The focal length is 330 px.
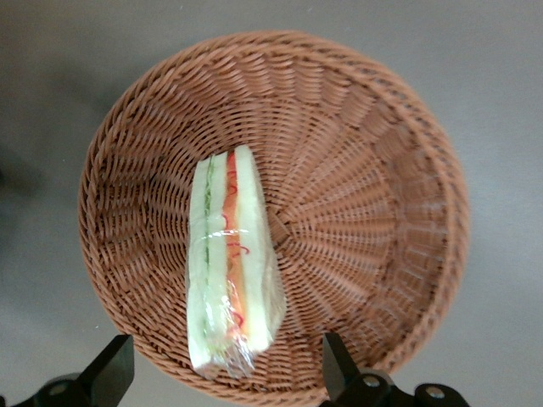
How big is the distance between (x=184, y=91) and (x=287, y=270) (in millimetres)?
172

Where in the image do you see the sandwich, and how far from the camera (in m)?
(227, 263), 0.212 m

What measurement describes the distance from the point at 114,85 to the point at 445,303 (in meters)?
0.324

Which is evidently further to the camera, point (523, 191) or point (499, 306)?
point (499, 306)

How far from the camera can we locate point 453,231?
0.756 ft

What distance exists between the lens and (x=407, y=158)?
24.1cm

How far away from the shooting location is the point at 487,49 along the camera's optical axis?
0.253 m

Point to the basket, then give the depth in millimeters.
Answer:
(364, 195), 274 millimeters

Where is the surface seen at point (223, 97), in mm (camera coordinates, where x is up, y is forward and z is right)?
(88, 265, -40)

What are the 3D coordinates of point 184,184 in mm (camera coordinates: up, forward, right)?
(20, 287, -78)

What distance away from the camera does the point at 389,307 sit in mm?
279

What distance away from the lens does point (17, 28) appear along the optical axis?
28.4cm

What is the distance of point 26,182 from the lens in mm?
314

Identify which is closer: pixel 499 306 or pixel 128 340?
pixel 128 340

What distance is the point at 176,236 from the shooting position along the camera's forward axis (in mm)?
298

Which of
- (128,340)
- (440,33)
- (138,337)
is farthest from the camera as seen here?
(138,337)

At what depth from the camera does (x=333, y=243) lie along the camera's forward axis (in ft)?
0.934

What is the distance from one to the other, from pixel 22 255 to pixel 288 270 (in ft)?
0.890

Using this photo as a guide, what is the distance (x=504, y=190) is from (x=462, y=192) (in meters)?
0.081
